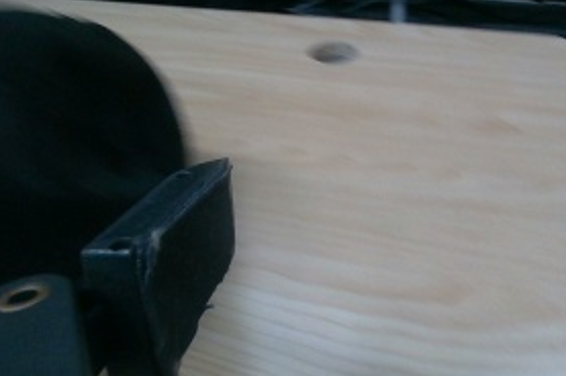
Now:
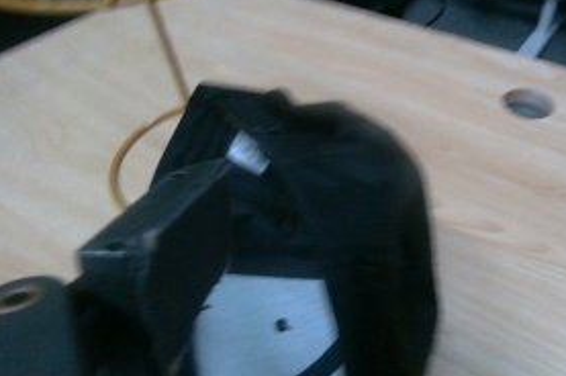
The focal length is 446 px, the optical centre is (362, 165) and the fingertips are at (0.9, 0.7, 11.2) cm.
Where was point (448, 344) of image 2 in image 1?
[253, 252]
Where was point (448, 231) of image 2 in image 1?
[253, 163]
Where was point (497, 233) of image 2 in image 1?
[302, 156]
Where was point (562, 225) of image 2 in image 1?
[364, 138]
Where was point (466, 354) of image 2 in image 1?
[271, 258]
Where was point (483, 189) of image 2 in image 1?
[288, 123]
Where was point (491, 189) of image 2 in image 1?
[296, 122]
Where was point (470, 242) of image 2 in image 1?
[276, 167]
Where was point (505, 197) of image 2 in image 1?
[310, 126]
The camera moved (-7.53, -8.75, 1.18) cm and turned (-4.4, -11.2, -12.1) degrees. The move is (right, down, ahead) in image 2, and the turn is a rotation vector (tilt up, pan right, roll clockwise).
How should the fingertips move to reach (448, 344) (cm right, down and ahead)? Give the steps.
Match in image 1: (253, 252)
Lens distortion: small
With the camera's turn undone = (253, 252) rotated by (4.4, 11.2, 12.1) degrees = (331, 200)
Shift in y = 200 − 344 = -144 px
Pixels from centre = 200 − 165 = 35 px
Depth = (focal length × move down − pixels from centre × move ahead) ÷ shift = (446 × (-8.75) − 35 × 1.18) ÷ (-144) = (-3902.5 − 41.3) ÷ (-144) = -3943.8 ÷ (-144) = 27.4 cm
Right of the camera = (x − centre x) × depth ÷ focal length = (448 − 362) × 27.4 ÷ 446 = 5.3 cm
Down from the camera = (y − centre y) × depth ÷ focal length = (344 − 165) × 27.4 ÷ 446 = 11.0 cm
Offset = (right, down, depth) − fingertips = (5.3, 11.0, 27.4) − (0.9, 0.7, 11.2) = (4.4, 10.3, 16.2) cm
Between the fingers? no
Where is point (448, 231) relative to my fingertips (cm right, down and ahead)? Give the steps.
Match in image 1: (253, 163)
Lens distortion: small
With the camera's turn undone = (253, 163) rotated by (4.4, 11.2, 12.1) degrees = (348, 116)
Shift in y = 116 − 231 = -115 px
Pixels from centre = 116 − 165 = -49 px
Depth = (focal length × move down − pixels from centre × move ahead) ÷ shift = (446 × (-8.75) − (-49) × 1.18) ÷ (-115) = (-3902.5 − (-57.82)) ÷ (-115) = -3844.68 ÷ (-115) = 33.4 cm
Right of the camera = (x − centre x) × depth ÷ focal length = (448 − 362) × 33.4 ÷ 446 = 6.4 cm
Down from the camera = (y − centre y) × depth ÷ focal length = (231 − 165) × 33.4 ÷ 446 = 4.9 cm
Offset = (right, down, depth) − fingertips = (6.4, 4.9, 33.4) − (0.9, 0.7, 11.2) = (5.5, 4.2, 22.2) cm
Between the fingers? no
